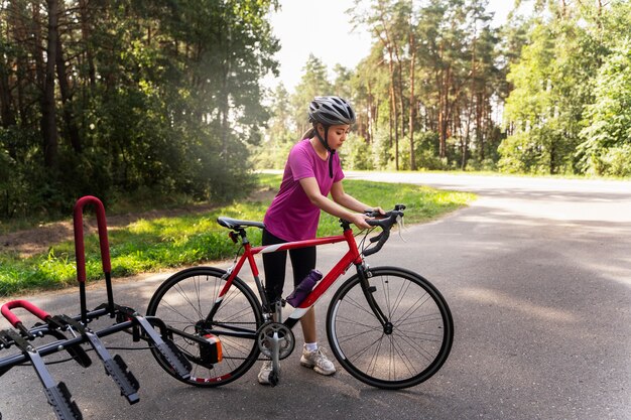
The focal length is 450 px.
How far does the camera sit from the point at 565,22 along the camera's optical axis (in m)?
27.7

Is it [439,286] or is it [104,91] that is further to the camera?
[104,91]

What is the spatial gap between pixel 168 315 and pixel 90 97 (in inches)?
576

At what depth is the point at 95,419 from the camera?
9.47ft

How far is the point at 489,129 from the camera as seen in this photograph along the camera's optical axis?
167 ft

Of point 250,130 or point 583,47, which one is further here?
point 583,47

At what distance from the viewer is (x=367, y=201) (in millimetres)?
15742

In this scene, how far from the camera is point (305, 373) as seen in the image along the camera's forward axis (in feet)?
11.5

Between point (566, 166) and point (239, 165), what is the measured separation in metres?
24.2

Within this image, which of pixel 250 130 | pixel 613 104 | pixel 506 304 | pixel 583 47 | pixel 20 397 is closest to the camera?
pixel 20 397

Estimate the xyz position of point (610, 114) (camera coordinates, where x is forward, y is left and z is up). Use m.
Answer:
(23.11, -15.24, 4.95)

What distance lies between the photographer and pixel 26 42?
1460 cm

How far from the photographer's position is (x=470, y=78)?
1626 inches

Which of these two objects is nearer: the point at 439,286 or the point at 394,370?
the point at 394,370

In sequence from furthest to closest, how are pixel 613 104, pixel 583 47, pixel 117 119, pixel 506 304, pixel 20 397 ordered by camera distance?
pixel 583 47 → pixel 613 104 → pixel 117 119 → pixel 506 304 → pixel 20 397

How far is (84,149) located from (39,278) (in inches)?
432

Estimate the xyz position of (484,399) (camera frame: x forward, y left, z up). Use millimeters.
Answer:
(3061, -1156, -1297)

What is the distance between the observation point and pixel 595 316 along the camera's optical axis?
453 cm

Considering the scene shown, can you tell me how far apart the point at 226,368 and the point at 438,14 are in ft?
124

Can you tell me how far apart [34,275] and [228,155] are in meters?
11.9

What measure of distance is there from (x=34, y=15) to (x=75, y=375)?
16.2 m

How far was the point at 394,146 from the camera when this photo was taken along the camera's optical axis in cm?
4466

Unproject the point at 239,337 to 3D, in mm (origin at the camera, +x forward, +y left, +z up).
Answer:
(3336, 568, -955)
